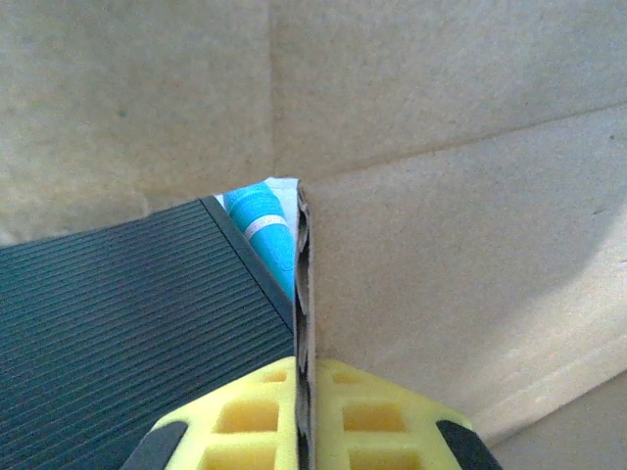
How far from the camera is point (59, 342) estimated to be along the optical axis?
0.18 m

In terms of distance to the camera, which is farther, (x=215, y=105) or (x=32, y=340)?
(x=32, y=340)

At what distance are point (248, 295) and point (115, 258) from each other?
0.08 metres

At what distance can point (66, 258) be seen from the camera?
0.22 meters

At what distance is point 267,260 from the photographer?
0.906ft

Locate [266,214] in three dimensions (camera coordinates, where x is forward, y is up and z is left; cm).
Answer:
(30.0, 1.7, 3.2)

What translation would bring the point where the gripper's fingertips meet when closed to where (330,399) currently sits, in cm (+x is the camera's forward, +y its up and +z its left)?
(-2.2, 0.5, -0.3)

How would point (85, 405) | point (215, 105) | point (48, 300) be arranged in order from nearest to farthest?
point (215, 105) → point (85, 405) → point (48, 300)

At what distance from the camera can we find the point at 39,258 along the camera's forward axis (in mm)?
216

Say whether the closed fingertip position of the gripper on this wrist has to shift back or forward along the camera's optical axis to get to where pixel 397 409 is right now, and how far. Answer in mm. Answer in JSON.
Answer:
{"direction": "back", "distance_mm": 24}

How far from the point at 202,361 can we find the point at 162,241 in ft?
0.28

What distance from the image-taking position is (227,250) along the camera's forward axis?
0.766 ft

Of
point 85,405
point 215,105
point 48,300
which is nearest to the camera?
point 215,105

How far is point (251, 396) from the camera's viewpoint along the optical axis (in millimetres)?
73

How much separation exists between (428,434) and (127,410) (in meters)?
0.15

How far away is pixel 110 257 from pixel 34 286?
0.04 m

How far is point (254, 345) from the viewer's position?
0.19m

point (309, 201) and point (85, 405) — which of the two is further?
point (85, 405)

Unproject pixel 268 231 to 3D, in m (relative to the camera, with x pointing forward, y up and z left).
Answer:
(0.290, 0.004, 0.029)

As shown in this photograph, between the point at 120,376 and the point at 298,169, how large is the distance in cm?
15.8

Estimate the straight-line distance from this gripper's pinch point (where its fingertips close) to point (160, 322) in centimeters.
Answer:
12.6

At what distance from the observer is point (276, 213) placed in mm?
305

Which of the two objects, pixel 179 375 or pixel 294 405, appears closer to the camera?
pixel 294 405

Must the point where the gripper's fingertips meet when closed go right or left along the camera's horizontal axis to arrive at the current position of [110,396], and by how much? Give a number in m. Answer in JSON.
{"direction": "left", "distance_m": 0.087}

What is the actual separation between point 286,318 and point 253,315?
0.69 inches

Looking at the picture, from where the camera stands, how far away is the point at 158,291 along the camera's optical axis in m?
0.21

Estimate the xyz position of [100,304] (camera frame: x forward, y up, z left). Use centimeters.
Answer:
(19.8, -3.5, 10.8)
